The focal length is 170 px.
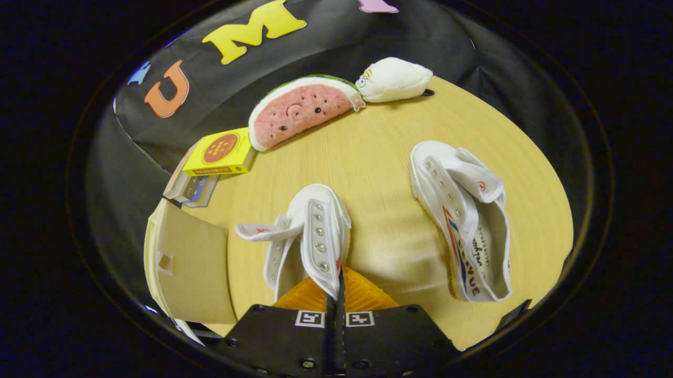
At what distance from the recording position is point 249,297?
0.185 meters

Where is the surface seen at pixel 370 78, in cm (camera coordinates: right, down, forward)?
(6.7, -29.3, 29.4)

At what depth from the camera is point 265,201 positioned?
0.300 metres

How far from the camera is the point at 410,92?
0.294m

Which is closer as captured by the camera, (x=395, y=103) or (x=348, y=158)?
(x=348, y=158)

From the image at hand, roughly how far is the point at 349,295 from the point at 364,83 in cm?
43.9

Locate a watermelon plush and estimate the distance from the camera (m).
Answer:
(299, 110), 0.320 m

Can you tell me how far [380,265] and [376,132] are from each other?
277mm

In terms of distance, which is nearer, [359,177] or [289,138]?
[359,177]

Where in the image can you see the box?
[184,262]

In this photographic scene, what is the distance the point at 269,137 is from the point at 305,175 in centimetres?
15.9

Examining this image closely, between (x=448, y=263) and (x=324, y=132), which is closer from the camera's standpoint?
(x=448, y=263)

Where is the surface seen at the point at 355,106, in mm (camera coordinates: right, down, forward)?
(33, -227, 349)

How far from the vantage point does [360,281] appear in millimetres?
113

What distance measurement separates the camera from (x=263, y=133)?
13.51 inches

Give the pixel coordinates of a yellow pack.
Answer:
[220,152]

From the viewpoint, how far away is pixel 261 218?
0.278 metres

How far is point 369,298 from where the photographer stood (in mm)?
86

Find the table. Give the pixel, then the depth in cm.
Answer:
(368, 157), 28.2 cm

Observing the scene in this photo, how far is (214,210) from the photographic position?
35.3 cm

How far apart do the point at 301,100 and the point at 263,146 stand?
0.534 ft
